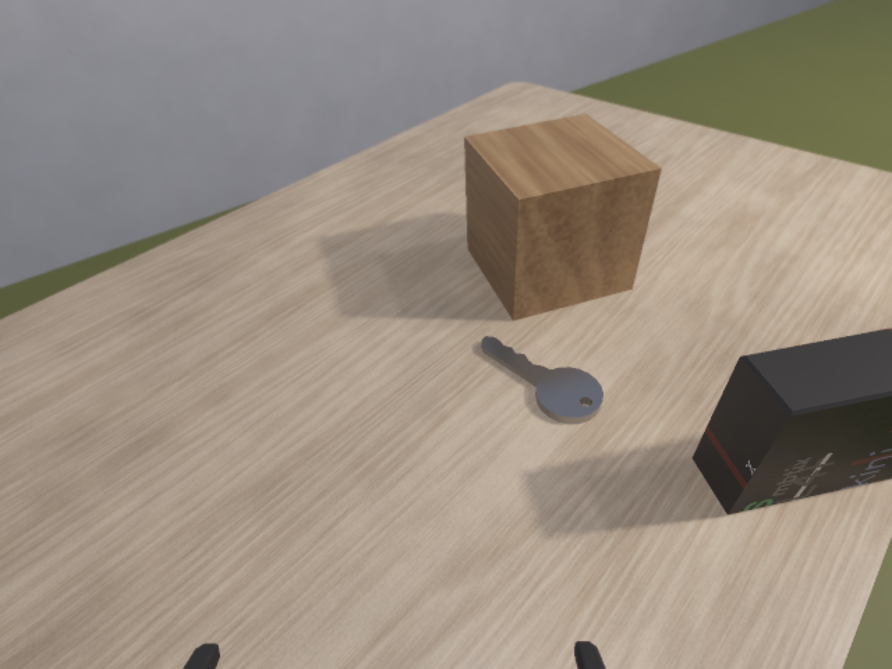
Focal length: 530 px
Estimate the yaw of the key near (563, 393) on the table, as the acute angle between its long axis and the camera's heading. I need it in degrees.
33°.
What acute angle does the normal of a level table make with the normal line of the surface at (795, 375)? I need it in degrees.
0°.
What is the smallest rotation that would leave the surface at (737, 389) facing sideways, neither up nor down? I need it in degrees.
0°.
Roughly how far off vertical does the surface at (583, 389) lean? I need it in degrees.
90°.
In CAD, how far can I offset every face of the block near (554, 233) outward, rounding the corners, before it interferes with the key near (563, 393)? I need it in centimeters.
1.5 centimetres.
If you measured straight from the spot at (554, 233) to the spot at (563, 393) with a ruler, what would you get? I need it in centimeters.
5.7 centimetres.
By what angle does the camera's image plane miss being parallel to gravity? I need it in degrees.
44°.
